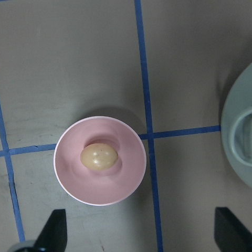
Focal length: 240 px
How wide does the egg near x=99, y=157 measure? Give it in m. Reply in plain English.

About 0.056 metres, judging by the image.

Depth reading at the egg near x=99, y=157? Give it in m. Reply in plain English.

The camera is 0.360 metres from the egg near x=99, y=157.

